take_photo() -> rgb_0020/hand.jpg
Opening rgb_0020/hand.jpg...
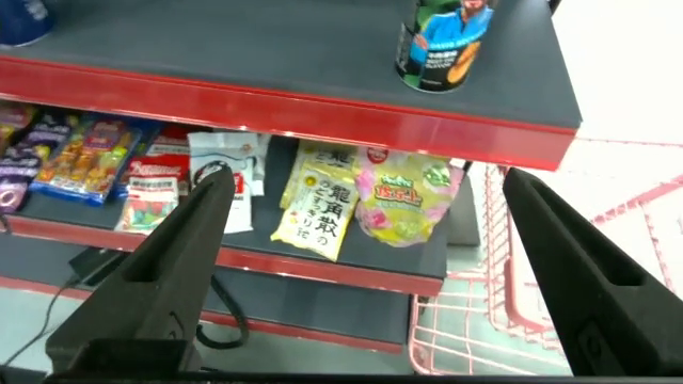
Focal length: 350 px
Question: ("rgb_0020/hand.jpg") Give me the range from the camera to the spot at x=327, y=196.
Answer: About 700 mm

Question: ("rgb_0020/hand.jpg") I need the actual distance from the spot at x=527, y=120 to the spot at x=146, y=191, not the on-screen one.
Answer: About 676 mm

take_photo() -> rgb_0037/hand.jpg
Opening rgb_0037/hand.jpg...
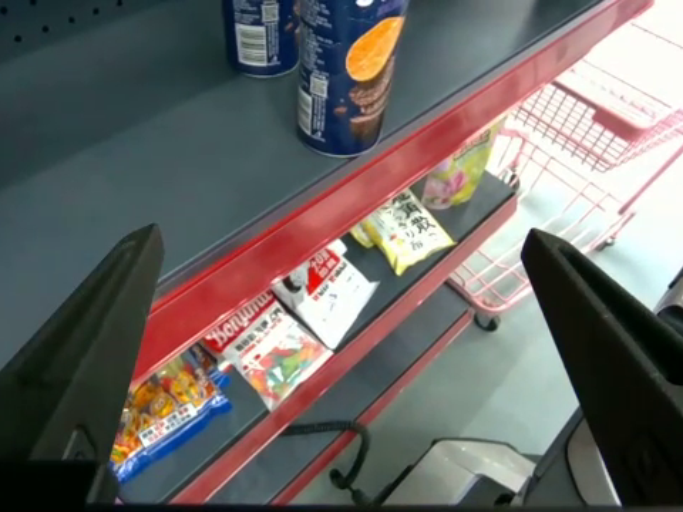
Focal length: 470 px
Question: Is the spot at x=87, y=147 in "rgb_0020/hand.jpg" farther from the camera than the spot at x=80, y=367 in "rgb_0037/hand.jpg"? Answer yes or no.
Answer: Yes

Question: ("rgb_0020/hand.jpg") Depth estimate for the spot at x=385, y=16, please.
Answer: About 364 mm

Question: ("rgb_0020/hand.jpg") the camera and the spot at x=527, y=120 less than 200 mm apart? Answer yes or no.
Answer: No

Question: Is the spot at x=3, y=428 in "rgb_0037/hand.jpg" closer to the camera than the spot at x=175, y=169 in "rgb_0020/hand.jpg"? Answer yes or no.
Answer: Yes

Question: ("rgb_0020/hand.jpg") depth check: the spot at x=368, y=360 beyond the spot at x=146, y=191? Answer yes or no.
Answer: Yes

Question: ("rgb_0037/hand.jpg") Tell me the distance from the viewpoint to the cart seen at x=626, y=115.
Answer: About 766 mm

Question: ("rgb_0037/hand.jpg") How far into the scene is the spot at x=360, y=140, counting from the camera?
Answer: About 351 mm

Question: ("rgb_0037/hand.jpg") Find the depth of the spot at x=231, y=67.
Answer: About 414 mm

